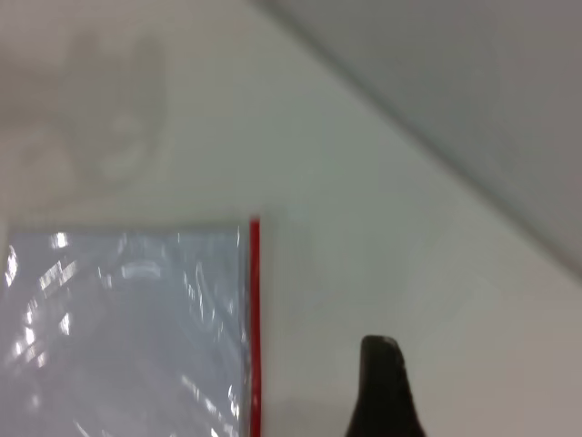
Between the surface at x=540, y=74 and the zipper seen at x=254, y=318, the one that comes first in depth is the surface at x=540, y=74.
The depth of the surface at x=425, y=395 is 51 cm.
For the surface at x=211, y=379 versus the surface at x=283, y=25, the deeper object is the surface at x=283, y=25.
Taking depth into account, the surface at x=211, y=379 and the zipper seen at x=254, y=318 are 7 cm apart.
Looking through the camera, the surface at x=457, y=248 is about 56 cm away.
